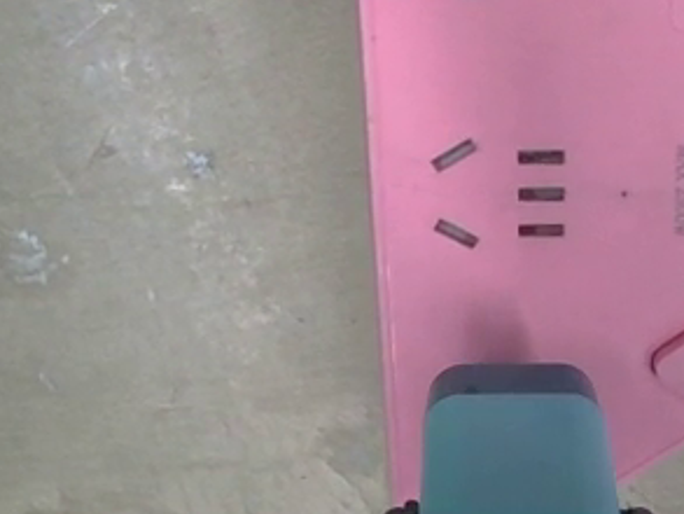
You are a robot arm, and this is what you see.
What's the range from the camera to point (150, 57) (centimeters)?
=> 22.1 centimeters
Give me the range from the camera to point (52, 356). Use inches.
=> 9.9 inches
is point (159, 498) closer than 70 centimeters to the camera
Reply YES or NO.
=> YES
